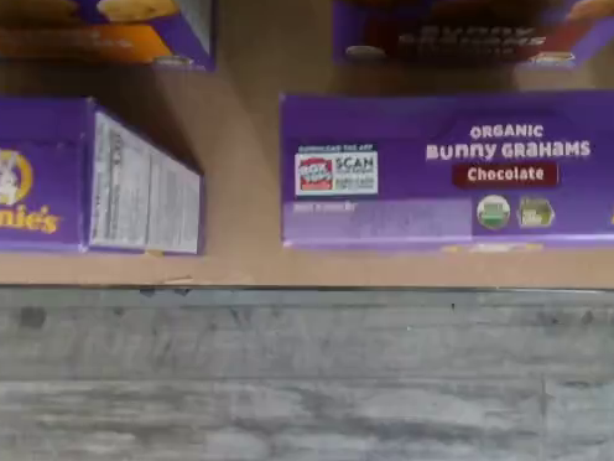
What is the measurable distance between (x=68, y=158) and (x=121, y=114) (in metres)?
0.208

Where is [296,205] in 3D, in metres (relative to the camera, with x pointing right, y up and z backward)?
(-0.003, 0.008, -0.224)

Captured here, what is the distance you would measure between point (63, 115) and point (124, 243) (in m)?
0.056

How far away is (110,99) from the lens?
1.405 feet

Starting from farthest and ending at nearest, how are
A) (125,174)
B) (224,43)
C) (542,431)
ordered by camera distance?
(542,431) > (224,43) > (125,174)

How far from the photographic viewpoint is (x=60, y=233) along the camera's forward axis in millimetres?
227

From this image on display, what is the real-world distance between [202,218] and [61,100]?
189 mm

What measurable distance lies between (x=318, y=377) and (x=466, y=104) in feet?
0.989

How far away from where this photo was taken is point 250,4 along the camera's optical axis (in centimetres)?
42.7

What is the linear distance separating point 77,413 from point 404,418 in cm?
21.3

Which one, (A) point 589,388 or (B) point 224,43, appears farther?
(A) point 589,388

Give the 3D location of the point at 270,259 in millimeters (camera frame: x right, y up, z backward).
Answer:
(-21, -17, -425)

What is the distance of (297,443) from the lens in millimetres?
487

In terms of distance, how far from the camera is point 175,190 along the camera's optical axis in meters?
0.348

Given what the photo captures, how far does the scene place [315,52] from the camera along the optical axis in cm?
42.7

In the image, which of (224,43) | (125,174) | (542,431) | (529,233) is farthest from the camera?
(542,431)

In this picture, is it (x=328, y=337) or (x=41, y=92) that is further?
(x=328, y=337)

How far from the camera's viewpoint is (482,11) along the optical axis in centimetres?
33.0

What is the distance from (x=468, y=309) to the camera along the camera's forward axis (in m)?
0.487

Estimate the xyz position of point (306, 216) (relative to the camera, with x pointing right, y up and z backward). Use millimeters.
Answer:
(0, 4, -224)

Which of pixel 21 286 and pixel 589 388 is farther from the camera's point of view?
pixel 589 388

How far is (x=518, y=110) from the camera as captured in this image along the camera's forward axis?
0.221 m

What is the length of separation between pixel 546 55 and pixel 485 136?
0.652 ft
